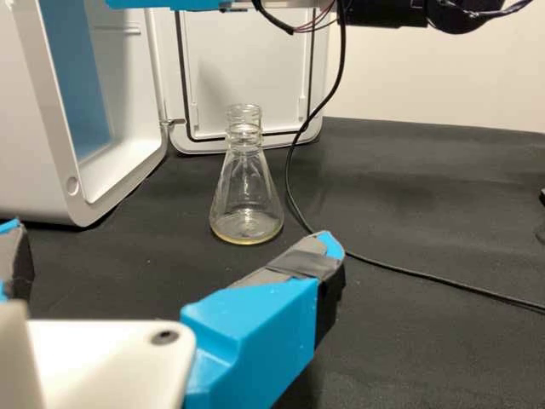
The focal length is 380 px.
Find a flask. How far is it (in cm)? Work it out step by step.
Location: (247, 215)
Opposite edges: (246, 104), (246, 244)
Span in pixels = 244 − 104 = 140 px
Actual span ≈ 13.8 cm
Depth = focal length × actual span ÷ span in pixels = 380 × 13.8 ÷ 140 = 37.5 cm
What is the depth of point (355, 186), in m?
0.52
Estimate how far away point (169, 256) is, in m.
0.37
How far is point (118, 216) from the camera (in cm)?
43.9
